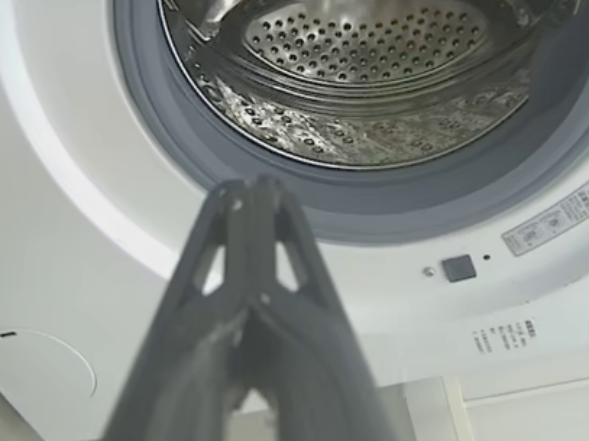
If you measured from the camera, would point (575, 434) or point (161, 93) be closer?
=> point (161, 93)
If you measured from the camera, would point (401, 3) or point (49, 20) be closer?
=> point (49, 20)
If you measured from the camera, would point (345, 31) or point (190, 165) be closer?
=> point (190, 165)
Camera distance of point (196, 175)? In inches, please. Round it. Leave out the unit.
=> 21
